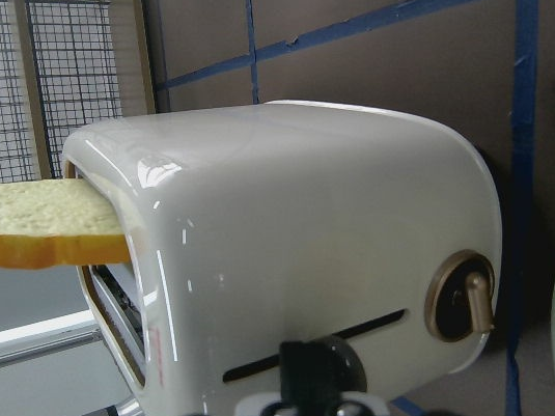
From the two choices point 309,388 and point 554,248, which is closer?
point 309,388

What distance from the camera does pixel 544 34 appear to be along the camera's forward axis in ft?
0.637

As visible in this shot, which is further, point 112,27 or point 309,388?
point 112,27

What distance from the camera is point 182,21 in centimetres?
53.2

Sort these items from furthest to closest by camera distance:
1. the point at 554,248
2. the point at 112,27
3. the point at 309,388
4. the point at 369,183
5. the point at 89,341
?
the point at 89,341 > the point at 112,27 > the point at 554,248 > the point at 369,183 > the point at 309,388

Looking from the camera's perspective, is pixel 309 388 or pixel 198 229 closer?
pixel 309 388

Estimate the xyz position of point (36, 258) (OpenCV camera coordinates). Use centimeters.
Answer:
(-9.5, 2.0, 18.9)

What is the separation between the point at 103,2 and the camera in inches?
29.09

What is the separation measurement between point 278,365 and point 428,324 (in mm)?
68

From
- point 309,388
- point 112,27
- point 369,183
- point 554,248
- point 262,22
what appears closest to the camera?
point 309,388

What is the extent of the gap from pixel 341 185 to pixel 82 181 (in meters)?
0.151

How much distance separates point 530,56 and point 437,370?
0.140 m

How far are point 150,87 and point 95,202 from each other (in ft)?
1.518

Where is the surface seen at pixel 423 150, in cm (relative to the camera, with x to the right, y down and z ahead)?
(6.2, -2.4, 20.4)

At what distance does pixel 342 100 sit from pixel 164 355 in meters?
0.209

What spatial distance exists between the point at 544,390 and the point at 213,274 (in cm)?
17.0

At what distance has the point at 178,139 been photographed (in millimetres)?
203

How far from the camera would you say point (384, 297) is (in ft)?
0.611

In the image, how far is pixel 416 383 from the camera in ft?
0.682

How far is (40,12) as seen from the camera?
703 millimetres

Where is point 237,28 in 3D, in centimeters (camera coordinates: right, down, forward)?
(-3.6, -16.0, 42.3)

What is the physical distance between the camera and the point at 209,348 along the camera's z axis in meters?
0.157

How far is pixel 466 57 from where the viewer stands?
22.8 centimetres
